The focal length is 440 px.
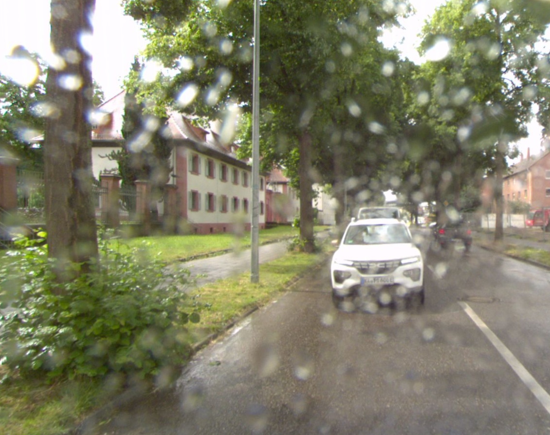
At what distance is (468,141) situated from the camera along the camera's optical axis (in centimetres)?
3348

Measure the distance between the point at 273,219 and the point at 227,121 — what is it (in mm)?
43433

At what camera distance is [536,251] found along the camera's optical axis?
16.3 meters

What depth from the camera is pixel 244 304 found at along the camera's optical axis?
842 centimetres

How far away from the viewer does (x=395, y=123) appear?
31.2m

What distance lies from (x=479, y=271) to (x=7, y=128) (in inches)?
1660

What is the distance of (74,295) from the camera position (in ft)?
15.1

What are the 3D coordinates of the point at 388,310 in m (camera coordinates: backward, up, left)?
(-7.33, -1.60, -1.99)

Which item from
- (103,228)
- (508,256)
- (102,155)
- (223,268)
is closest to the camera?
(223,268)

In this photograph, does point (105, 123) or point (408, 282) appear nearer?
point (408, 282)

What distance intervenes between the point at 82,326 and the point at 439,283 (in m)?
8.06

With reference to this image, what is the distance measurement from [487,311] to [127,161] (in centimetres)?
2860

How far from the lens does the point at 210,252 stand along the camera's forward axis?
59.0ft

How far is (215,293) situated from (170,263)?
5.21 metres

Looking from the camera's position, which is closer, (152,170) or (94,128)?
(152,170)

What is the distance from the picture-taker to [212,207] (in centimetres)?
4161

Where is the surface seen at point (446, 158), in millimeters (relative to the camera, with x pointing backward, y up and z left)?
(-34469, 4907, -14233)

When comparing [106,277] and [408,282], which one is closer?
[106,277]

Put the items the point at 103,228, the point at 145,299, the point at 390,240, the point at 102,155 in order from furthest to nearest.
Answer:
the point at 102,155, the point at 103,228, the point at 390,240, the point at 145,299

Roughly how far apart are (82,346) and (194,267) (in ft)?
34.6

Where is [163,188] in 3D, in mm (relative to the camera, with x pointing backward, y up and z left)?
(-33922, 2013, 7150)

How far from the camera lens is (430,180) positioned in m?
44.1

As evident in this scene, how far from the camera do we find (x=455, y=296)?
830 cm
